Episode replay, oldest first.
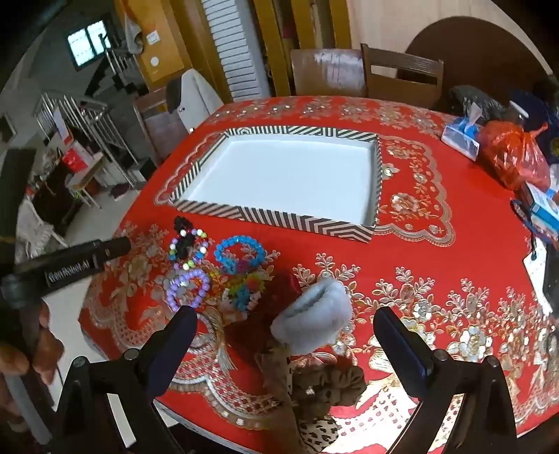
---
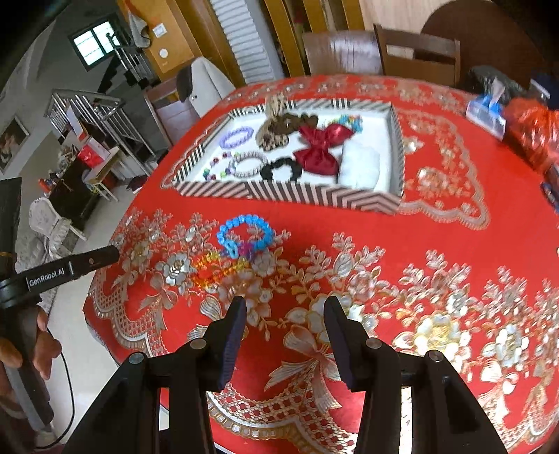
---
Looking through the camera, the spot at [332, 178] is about 10.3in away.
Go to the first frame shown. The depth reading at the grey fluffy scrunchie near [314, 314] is 7.3in.
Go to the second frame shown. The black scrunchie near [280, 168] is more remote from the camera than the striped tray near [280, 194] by 1.8in.
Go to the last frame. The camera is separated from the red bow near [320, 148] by 10.8in.
